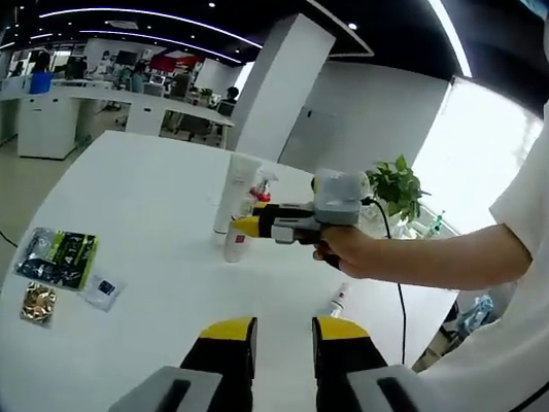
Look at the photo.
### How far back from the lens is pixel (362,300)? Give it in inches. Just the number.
17

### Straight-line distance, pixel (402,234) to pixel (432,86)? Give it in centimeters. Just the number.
222

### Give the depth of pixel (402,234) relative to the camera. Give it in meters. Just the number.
1.12

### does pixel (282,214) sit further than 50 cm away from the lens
no

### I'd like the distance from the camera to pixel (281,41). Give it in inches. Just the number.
87

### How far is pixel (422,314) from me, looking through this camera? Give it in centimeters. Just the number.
46

